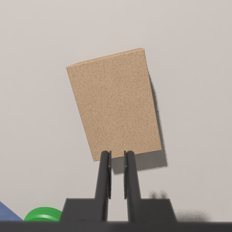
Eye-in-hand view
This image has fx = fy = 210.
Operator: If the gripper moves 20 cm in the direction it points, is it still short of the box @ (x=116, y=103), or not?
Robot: No.
